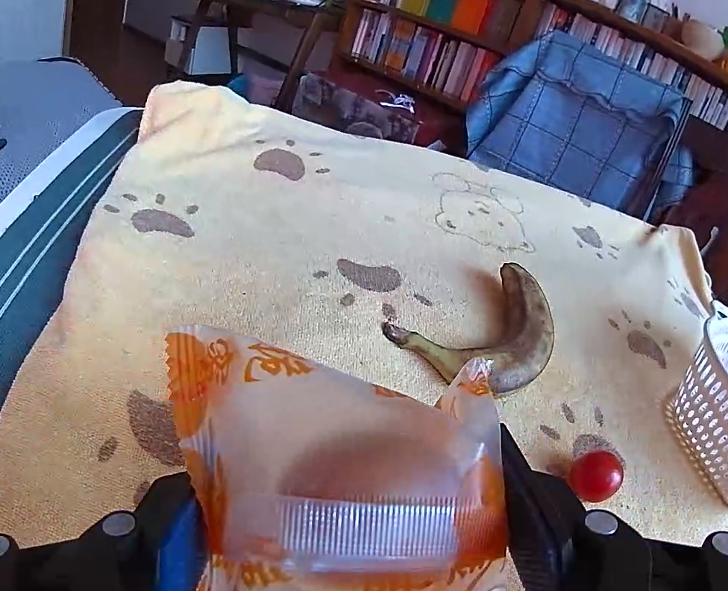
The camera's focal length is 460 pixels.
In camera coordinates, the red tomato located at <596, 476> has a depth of 8.1 inches.
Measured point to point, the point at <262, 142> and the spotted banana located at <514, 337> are 10.7 inches apart.
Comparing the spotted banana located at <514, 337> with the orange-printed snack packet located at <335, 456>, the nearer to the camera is the orange-printed snack packet.
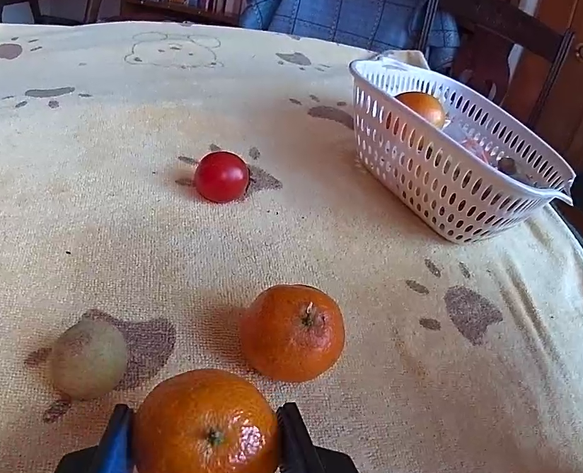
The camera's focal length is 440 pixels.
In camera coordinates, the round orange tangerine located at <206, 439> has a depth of 3.7 inches.
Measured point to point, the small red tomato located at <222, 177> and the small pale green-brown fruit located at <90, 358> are 5.3 inches apart.
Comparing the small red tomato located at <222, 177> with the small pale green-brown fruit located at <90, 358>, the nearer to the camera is the small pale green-brown fruit.
